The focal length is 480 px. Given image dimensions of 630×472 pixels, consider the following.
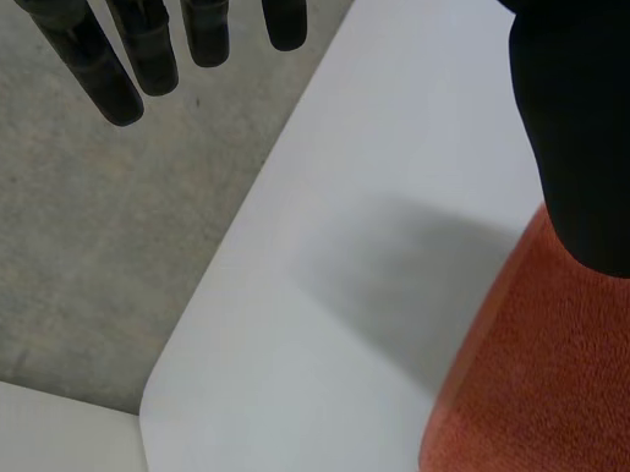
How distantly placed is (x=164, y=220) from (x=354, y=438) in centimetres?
34.9

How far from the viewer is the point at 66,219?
0.481m

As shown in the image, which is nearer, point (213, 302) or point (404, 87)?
point (404, 87)

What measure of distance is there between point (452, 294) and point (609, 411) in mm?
93

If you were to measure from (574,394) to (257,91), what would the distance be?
449 mm

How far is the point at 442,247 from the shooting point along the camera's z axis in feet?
0.892

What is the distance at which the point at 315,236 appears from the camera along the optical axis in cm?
39.1

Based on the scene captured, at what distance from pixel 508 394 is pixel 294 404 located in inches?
6.13

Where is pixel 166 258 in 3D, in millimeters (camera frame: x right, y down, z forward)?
(-168, 26, 541)

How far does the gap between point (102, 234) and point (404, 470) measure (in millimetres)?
399

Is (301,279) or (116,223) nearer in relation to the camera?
(301,279)

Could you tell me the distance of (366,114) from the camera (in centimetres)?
40.8

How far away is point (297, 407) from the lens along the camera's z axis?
0.313 meters

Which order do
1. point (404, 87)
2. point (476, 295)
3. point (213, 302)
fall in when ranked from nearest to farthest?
point (476, 295) < point (404, 87) < point (213, 302)

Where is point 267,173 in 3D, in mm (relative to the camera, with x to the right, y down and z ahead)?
(-54, -71, 538)

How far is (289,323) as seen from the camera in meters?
0.365

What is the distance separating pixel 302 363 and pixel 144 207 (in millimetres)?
282

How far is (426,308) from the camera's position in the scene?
0.262m

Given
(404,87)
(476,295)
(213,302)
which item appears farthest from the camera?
(213,302)

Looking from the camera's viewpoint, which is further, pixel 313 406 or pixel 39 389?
pixel 39 389

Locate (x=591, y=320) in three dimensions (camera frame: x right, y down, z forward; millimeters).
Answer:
(107, 33, 188)

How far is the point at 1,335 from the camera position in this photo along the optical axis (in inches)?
18.96

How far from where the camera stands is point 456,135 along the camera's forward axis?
0.302 meters
